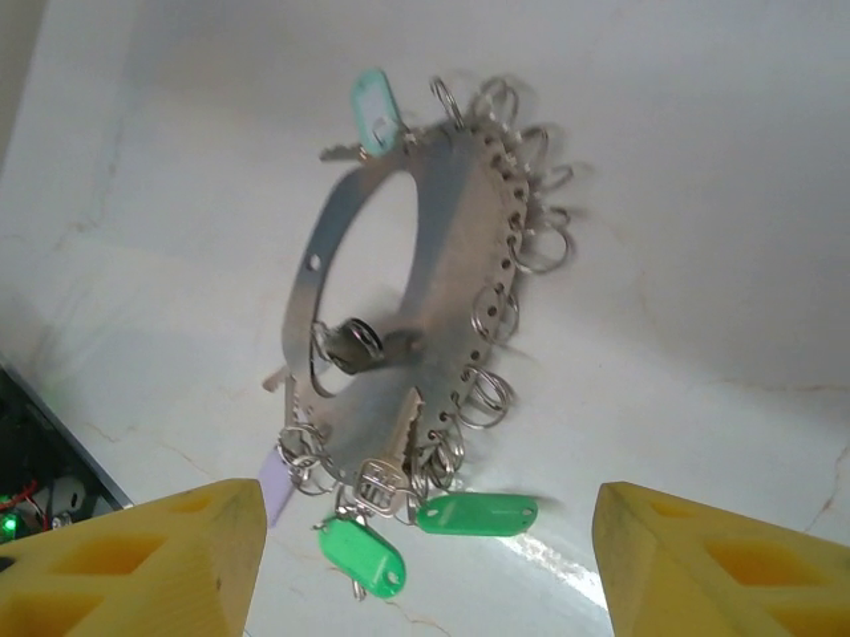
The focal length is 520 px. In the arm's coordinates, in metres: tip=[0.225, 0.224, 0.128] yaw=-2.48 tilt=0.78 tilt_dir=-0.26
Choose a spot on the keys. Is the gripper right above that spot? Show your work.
Keys: pixel (352, 343)
Going straight down, the gripper lands at: (588, 445)
Gap right in the image ≈ -0.097 m
Gap up in the image ≈ 0.040 m
Image right, in the arm's axes = (cos(yaw), sin(yaw)) = (cos(-2.48), sin(-2.48)) = (-0.789, -0.614)
Image up, in the arm's axes = (-sin(yaw), cos(yaw)) = (0.614, -0.789)
Move = gap right · image right + gap up · image up = -0.097 · (-0.789, -0.614) + 0.040 · (0.614, -0.789) = (0.101, 0.028) m
New position = tip + move = (0.225, 0.224) + (0.101, 0.028) = (0.326, 0.252) m
Length of the move = √(0.101² + 0.028²) = 0.105 m
Lined up (within 0.02 m)? 0.105 ≥ 0.02, so no
